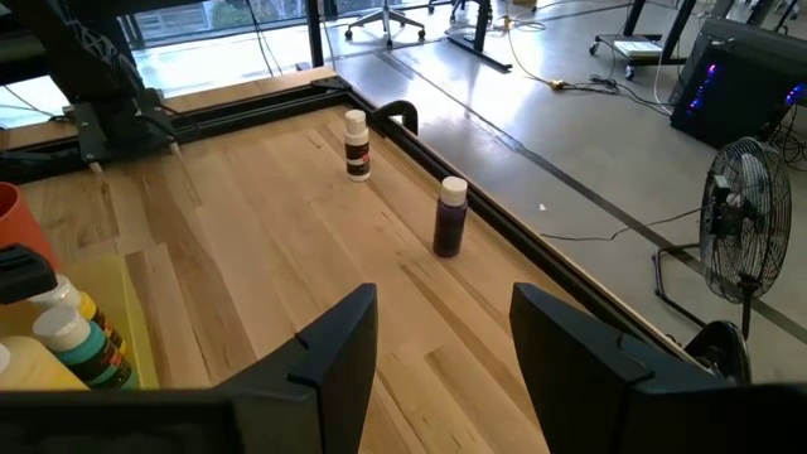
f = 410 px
How big is the sideways gap from the hand to the dark bottle seen at (452,203), and which way, in cm? Reply in plain English.
=> Measured left/right from the fingertips, the dark bottle seen at (452,203) sits 3.2 centimetres right.
In the photo, does the red cup appear to the left of the hand? (yes/no)
=> Yes
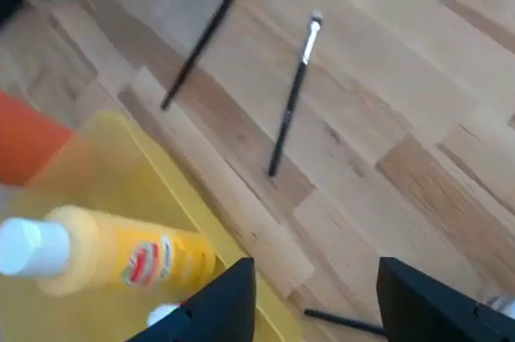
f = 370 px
How big is the sideways gap from the hand to the white cap seen at (30,242), and which way, in cm? Reply in plain English.
=> Measured left/right from the fingertips, the white cap seen at (30,242) sits 13.4 centimetres left.
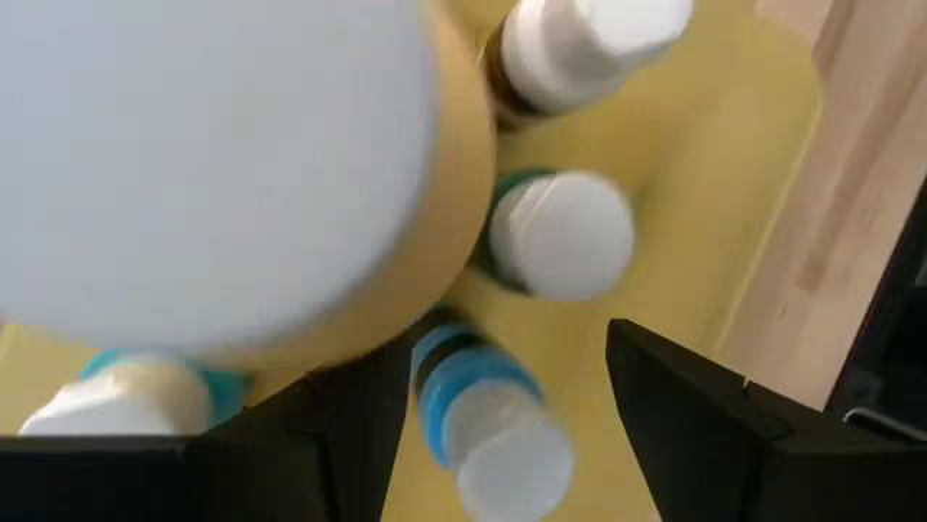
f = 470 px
How big is the sideways gap from the hand to the white cap seen at (561,222), and which way, in cm? Reply in plain English.
=> Measured left/right from the fingertips, the white cap seen at (561,222) sits 0.9 centimetres right.
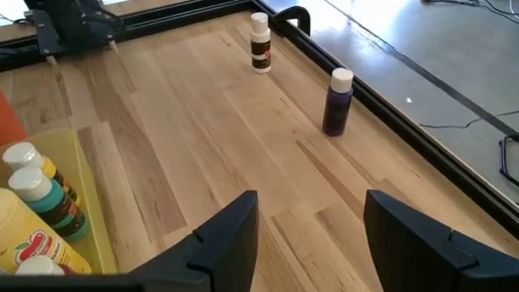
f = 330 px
How big is the sideways gap from the hand to the dark bottle seen at (340,90), and which way, in cm? Reply in plain English.
=> Measured left/right from the fingertips, the dark bottle seen at (340,90) sits 6.0 centimetres right.
